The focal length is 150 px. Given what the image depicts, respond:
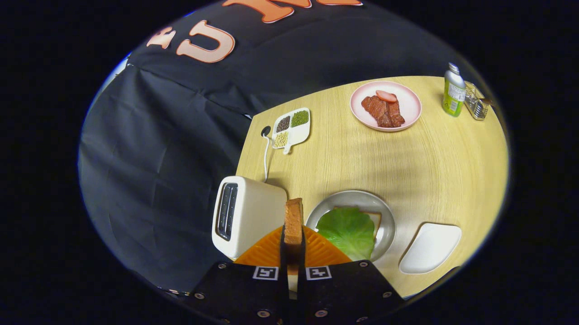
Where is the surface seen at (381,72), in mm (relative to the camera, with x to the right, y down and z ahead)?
(349, -439, 390)

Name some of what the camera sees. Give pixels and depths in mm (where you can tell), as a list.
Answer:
- white tray [429, 248]
- desk [406, 162]: 256 mm
- metal plate [388, 225]: 226 mm
- leafy greens [347, 230]: 253 mm
- toaster [246, 216]: 272 mm

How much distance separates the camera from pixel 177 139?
0.72 meters

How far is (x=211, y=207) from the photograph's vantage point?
2.752 ft

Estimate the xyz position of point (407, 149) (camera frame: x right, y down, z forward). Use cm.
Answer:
(25.8, -4.9, 26.2)

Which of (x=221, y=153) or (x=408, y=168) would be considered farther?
(x=221, y=153)

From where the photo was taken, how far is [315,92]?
52.1cm

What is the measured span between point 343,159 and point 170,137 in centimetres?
98.2

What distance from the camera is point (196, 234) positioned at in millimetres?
706

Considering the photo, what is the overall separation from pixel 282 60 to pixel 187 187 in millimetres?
943

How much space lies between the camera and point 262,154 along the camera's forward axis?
0.56m

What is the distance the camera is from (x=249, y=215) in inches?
10.96

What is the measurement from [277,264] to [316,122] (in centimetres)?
46.1

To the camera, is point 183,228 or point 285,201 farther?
point 183,228

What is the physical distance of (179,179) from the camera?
2.337ft

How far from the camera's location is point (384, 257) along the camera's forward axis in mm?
208

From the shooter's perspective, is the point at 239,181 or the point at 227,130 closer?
the point at 239,181

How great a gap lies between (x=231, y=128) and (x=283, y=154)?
25.14 inches
